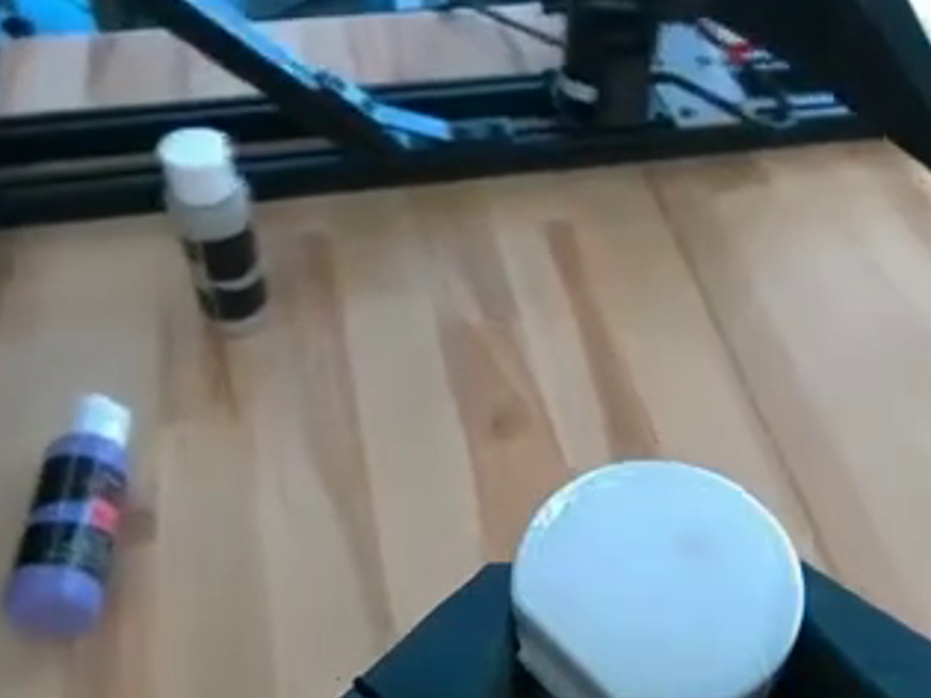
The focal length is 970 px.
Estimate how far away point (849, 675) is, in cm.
8.0
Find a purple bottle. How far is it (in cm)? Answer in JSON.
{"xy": [60, 569], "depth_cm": 35.3}
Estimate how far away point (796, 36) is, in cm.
21.7
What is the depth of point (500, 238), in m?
0.53
